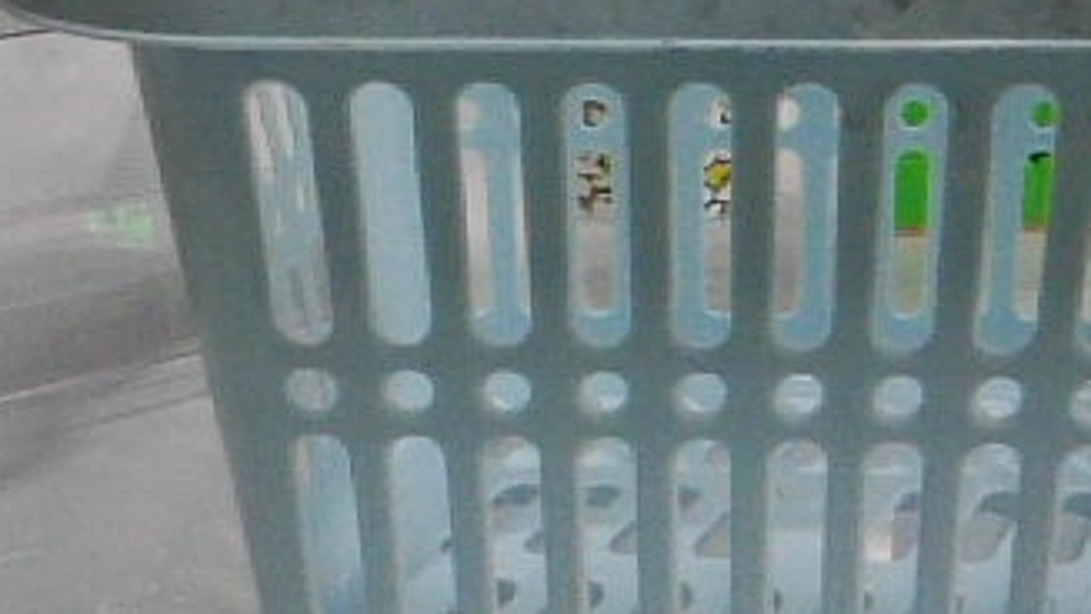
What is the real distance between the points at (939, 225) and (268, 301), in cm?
12.7
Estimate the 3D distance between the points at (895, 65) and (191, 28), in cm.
11.8
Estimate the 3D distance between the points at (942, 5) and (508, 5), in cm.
6.9
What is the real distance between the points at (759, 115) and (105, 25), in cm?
11.1
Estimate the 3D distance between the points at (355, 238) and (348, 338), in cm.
2.1
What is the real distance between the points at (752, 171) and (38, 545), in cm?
25.1
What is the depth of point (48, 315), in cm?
57.0
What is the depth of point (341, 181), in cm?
29.9
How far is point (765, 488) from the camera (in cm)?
32.7
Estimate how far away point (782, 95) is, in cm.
28.8
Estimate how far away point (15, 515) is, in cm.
45.3
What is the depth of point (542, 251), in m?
0.305
